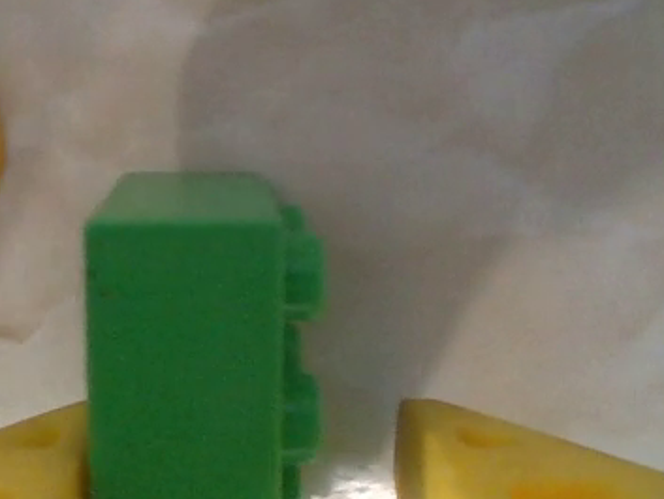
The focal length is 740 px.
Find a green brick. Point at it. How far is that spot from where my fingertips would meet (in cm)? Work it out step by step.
Where the fingertips would meet: pixel (261, 436), depth ≈ 9.3 cm
Green brick: pixel (204, 275), depth ≈ 6.9 cm
Ahead = object depth − fingertip depth = 6.9 − 9.3 = -2.4 cm
Right of the fingertips ≈ -0.6 cm
Down from the fingertips ≈ -2.4 cm
Straight-line distance = √(ahead² + right² + down²) = √((-2.4)² + (-0.6)² + (-2.4)²) = 3.4 cm
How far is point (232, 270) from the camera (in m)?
0.069
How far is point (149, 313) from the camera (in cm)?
7.0
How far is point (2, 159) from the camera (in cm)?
10.5
